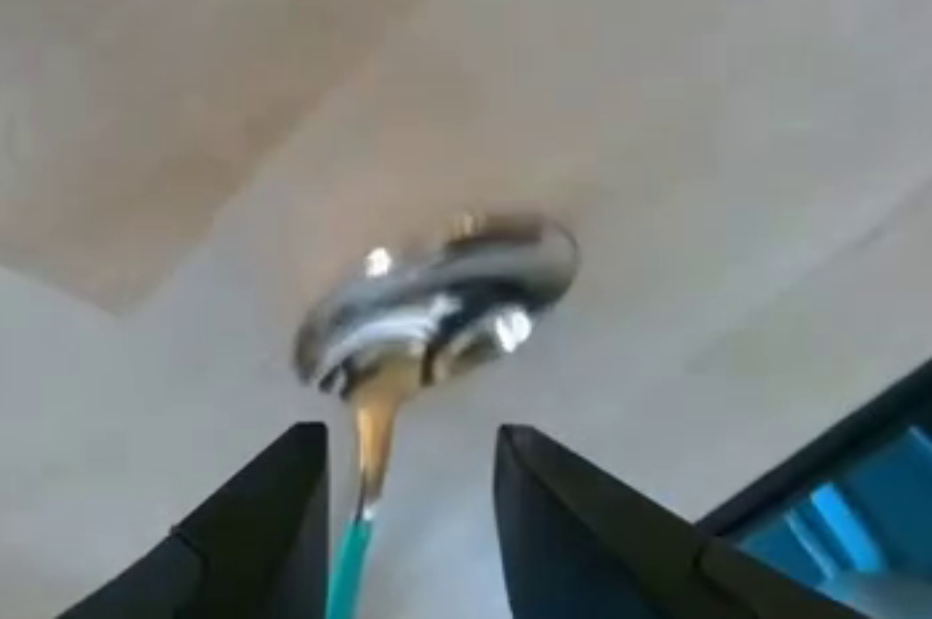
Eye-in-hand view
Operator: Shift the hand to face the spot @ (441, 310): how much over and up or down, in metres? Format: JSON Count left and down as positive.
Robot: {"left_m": -0.007, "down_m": -0.004}
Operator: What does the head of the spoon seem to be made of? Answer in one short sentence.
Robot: It seems to be made of shiny metal.
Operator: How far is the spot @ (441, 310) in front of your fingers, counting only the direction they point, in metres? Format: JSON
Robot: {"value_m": 0.050}
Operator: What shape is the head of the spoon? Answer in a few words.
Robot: a rounded oval
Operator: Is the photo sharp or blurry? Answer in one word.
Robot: Blurry
